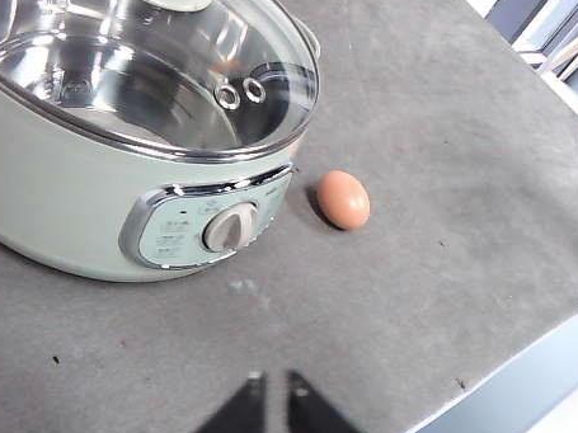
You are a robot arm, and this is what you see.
Prompt: If the egg near (x=342, y=198) and the knob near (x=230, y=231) are sorted by x with reverse=True, which ends up last, the egg near (x=342, y=198) or the knob?
Response: the knob

Prompt: Would the egg near (x=342, y=198) need a longer hook than the knob to pull it in to the camera?
Response: yes

Prompt: Which way would a fan aimed from the knob at the egg near (x=342, y=198) push the air, right or left as seen by the camera?
Response: right

Prompt: A robot reported the egg near (x=342, y=198) as the less distant object compared with the knob. Was that report accurate?
Response: no

